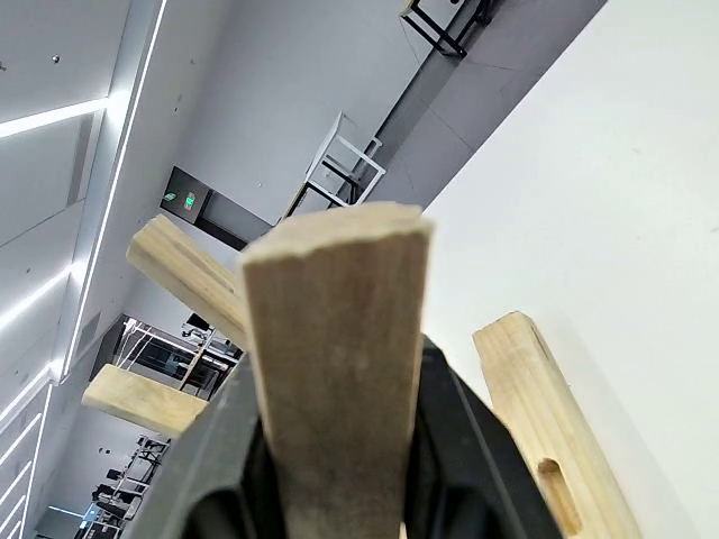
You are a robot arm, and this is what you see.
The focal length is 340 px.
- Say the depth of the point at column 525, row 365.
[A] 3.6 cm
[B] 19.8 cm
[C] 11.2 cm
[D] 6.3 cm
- [B] 19.8 cm
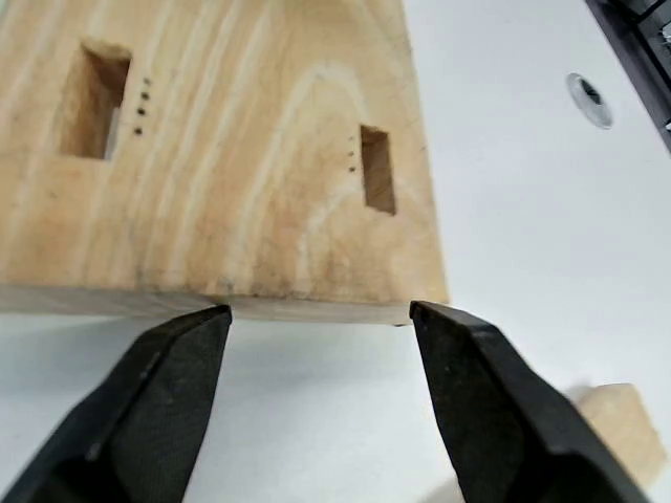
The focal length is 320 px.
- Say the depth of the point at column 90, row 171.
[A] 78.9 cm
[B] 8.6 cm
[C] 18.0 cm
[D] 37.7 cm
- [B] 8.6 cm
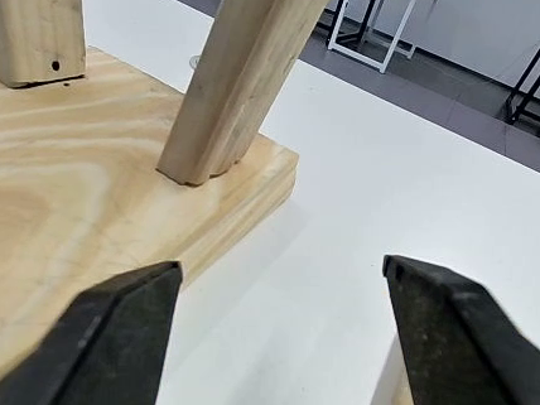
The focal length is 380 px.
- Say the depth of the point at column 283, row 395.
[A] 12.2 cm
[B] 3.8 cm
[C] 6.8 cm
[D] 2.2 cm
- [A] 12.2 cm
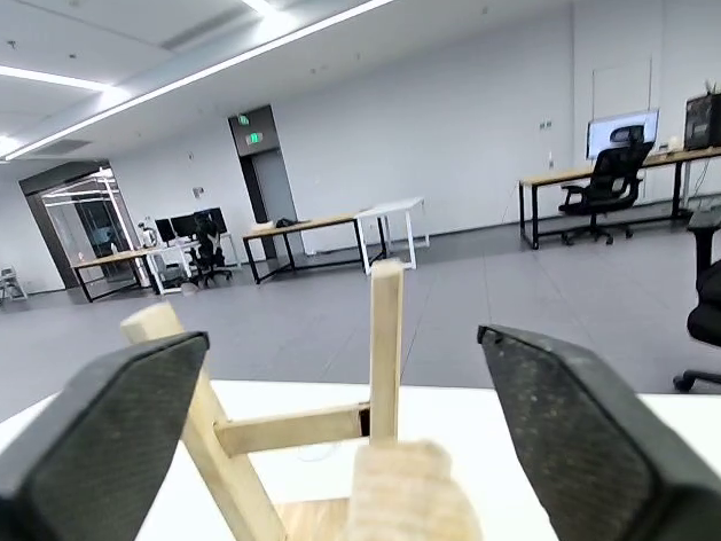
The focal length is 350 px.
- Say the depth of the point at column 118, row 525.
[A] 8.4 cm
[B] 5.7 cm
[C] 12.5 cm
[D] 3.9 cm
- [B] 5.7 cm
